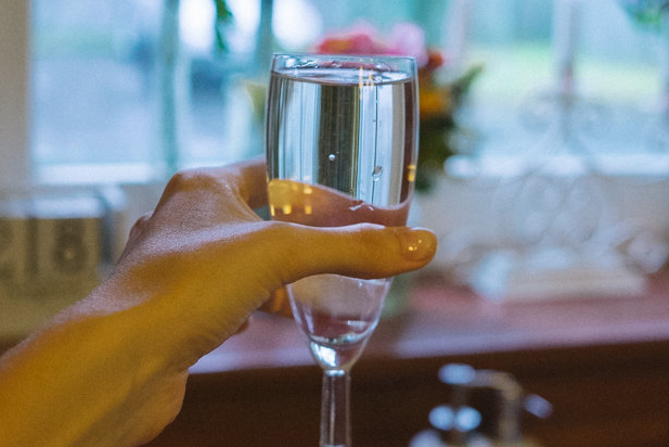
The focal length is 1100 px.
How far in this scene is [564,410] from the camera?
4.62 feet

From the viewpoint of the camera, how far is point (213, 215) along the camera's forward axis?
1.98ft

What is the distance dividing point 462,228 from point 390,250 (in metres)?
1.22

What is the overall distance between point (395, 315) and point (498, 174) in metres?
0.39

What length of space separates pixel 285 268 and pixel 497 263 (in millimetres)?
1145

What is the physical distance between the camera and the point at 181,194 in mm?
637

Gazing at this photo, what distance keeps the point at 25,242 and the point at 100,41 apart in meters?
0.42

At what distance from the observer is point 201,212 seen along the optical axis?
608mm

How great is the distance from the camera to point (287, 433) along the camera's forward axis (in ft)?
4.24

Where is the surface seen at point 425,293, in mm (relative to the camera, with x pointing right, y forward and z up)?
(134, 1619, -103)

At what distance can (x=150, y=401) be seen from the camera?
56cm

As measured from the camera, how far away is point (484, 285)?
1.63 m

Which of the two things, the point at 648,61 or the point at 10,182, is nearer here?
the point at 10,182

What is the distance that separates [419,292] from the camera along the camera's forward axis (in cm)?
162

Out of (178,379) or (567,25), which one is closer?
(178,379)

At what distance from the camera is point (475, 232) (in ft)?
5.72

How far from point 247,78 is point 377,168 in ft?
3.23

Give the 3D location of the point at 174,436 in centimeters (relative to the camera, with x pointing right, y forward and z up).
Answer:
(-18, 126, -24)

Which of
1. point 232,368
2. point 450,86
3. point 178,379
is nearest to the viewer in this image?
point 178,379

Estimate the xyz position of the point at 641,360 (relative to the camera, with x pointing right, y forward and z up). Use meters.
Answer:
(0.40, 1.42, -0.18)

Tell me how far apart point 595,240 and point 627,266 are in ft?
0.22

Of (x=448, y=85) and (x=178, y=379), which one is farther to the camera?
(x=448, y=85)

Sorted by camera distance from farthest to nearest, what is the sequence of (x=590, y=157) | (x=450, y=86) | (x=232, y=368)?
(x=590, y=157) > (x=450, y=86) > (x=232, y=368)
